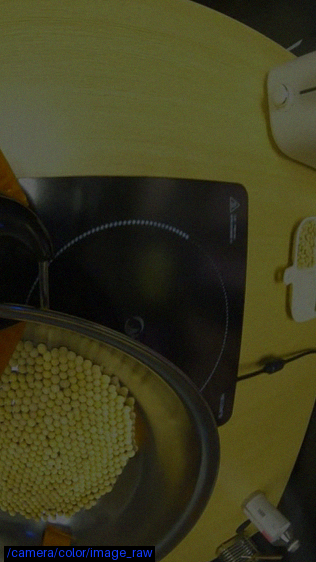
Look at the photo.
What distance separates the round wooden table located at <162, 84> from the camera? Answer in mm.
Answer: 249
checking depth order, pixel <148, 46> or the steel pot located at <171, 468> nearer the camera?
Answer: steel pot located at <171, 468>
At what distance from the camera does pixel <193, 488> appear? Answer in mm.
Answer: 164
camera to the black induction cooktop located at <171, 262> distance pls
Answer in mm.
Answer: 251
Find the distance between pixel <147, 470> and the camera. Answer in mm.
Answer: 199
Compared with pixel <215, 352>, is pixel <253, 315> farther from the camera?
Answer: yes
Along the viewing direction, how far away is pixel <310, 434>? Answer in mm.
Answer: 502
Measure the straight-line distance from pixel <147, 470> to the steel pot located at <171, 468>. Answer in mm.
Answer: 31
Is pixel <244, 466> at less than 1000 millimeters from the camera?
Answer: yes
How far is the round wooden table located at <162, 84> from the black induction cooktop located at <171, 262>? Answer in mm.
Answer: 177
